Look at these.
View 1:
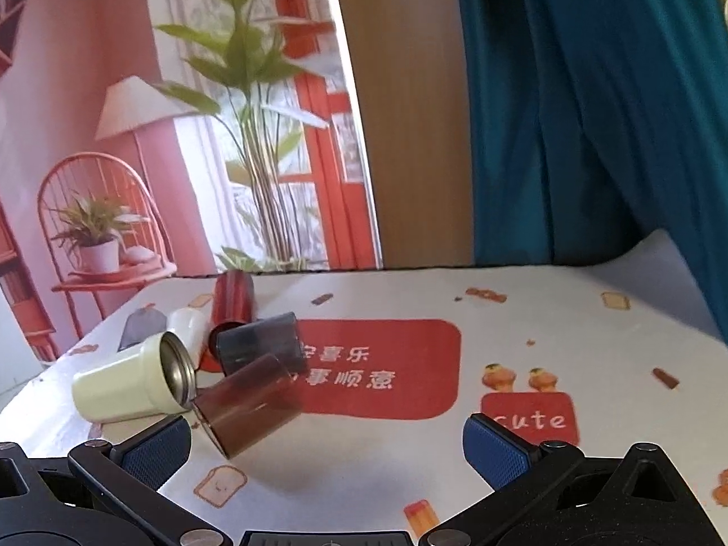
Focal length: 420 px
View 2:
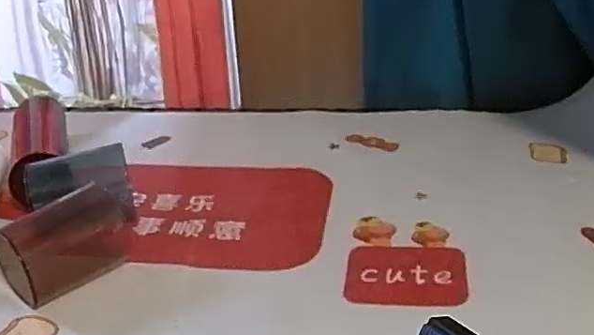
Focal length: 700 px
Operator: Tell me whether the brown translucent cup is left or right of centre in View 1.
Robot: Left
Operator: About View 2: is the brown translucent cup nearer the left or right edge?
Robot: Left
